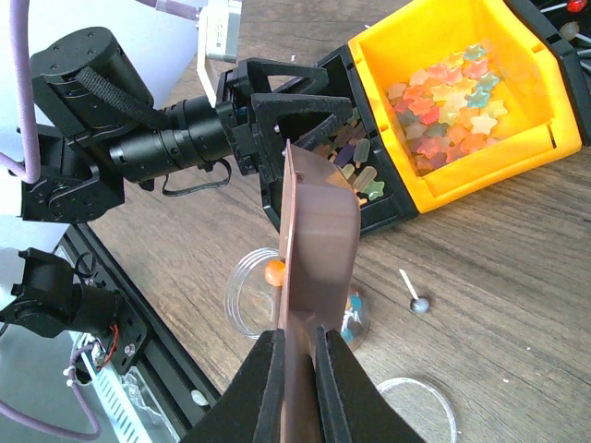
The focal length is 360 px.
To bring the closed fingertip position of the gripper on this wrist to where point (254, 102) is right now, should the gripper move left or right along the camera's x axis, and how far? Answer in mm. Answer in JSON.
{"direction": "left", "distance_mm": 29}

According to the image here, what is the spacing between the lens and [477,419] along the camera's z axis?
0.816ft

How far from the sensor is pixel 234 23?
0.261m

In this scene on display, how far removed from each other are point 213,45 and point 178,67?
22.22 inches

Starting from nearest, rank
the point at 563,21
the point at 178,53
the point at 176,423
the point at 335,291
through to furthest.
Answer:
the point at 335,291 < the point at 563,21 < the point at 176,423 < the point at 178,53

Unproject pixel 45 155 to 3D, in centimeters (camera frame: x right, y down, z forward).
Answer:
(-19.9, -5.3, 28.6)

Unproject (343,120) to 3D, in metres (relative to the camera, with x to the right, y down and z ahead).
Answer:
(0.040, -0.080, 0.285)

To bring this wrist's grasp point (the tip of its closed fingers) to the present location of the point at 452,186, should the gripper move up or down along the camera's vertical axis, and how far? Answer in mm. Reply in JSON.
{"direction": "up", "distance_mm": 62}

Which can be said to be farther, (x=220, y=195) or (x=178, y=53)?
(x=178, y=53)

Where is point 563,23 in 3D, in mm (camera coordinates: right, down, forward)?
(241, -176, 318)

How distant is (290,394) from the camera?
78mm

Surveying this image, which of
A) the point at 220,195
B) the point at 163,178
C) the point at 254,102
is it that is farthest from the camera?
the point at 163,178

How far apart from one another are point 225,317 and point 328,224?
13.11 inches

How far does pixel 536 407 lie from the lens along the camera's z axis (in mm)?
234

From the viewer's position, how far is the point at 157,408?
409 mm

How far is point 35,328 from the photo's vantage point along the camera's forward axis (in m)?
0.423

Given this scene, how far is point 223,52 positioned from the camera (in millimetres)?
265

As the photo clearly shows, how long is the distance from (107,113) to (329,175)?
20.8 centimetres

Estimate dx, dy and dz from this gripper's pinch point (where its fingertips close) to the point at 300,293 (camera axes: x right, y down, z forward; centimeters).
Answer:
(0.1, -1.2, 1.5)

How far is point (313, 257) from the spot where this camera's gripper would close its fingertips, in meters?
0.027

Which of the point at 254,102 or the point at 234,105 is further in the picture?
the point at 234,105

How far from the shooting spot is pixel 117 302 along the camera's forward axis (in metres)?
0.505

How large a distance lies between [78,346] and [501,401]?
56.1cm

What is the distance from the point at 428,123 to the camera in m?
0.353

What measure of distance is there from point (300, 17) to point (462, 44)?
0.294 m

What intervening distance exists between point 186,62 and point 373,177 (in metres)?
0.586

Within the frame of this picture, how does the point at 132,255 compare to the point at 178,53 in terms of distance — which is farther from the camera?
the point at 178,53
